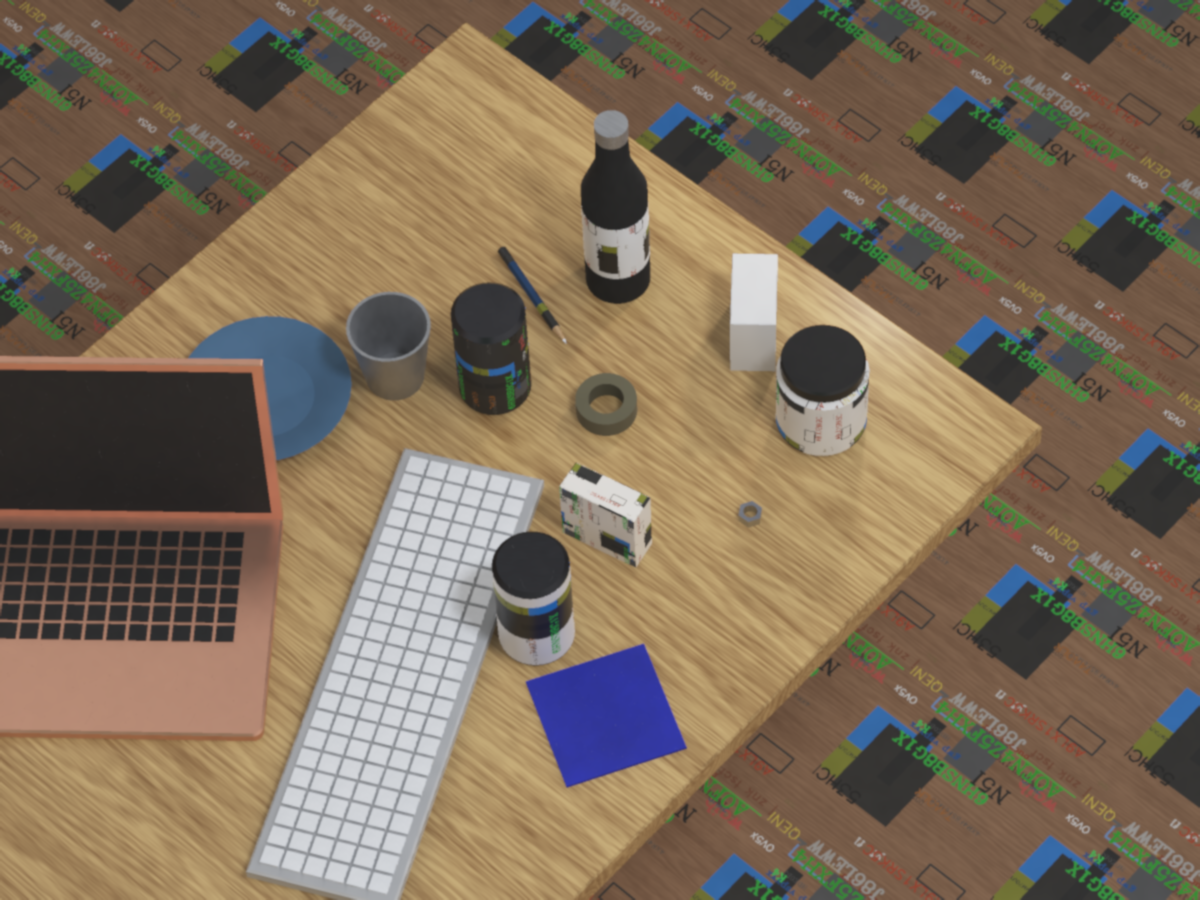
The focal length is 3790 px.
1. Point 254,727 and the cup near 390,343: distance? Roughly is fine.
0.4 m
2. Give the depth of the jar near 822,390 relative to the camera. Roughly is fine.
3.3 m
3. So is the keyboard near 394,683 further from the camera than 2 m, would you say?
yes
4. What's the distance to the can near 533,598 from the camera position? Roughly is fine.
3.2 m
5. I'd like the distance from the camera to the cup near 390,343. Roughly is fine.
3.4 m
